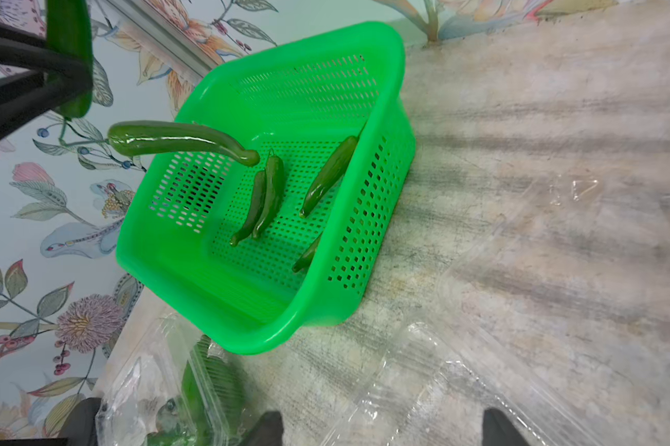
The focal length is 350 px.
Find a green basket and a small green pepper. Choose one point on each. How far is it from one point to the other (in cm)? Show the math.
Green basket: at (297, 96), depth ≈ 40.4 cm
Small green pepper: at (332, 171), depth ≈ 36.0 cm
Offset across the image ≈ 10.1 cm
Depth offset = 40.4 - 36.0 = 4.4 cm
Total distance = √(offset across the image² + depth offset²) = √(10.1² + 4.4²) = 11.0 cm
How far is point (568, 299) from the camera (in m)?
0.221
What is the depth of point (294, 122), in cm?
44.8
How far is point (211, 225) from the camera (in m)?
0.490
